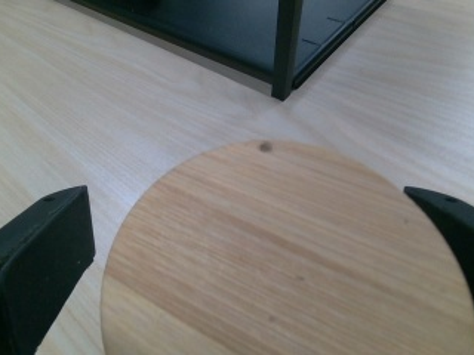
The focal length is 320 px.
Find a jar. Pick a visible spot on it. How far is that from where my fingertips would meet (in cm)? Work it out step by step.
Where the fingertips would meet: at (238, 195), depth ≈ 11.2 cm
Jar: at (292, 259), depth ≈ 6.3 cm
Forward = object depth - fingertip depth = 6.3 - 11.2 = -4.9 cm
Right of the fingertips ≈ 0.7 cm
Down from the fingertips ≈ 1.0 cm
Total distance = √(forward² + right² + down²) = √((-4.9)² + 0.7² + 1.0²) = 5.0 cm
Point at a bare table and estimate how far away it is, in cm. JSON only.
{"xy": [11, 117], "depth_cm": 22.8}
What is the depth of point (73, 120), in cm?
22.1
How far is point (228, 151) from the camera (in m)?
0.081
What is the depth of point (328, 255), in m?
0.063
